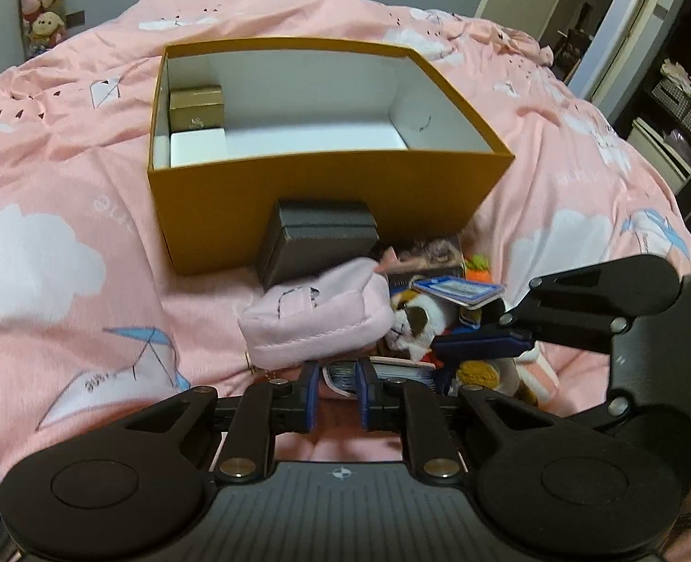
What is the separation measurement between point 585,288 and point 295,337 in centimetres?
14.6

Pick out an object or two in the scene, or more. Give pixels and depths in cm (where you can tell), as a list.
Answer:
- small gold box (196,108): 29.6 cm
- white box (199,148): 30.4 cm
- pink pouch (319,319)
- brown-and-white plush dog (414,321): 21.6 cm
- dark grey case (316,242): 22.7 cm
- blue-edged card (463,291): 20.1 cm

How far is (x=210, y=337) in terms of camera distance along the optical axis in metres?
0.231

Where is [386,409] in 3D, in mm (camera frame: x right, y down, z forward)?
(12, 39, 99)

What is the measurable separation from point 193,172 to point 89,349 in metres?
0.116

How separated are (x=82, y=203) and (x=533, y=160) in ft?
1.460

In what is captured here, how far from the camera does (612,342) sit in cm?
11.3

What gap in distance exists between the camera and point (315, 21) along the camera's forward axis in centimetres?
52.1

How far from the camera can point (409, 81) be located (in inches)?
15.17

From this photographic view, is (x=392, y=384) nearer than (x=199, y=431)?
No

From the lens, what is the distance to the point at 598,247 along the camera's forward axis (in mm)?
270

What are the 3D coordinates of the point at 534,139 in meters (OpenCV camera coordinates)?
(0.242, -0.181, 0.372)

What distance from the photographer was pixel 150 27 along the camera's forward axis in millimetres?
437

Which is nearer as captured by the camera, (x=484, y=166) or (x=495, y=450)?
(x=495, y=450)

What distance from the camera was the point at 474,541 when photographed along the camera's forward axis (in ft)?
0.132

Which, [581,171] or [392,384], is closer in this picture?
[392,384]

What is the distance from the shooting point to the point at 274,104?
0.375 metres

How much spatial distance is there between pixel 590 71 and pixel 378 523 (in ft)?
12.570
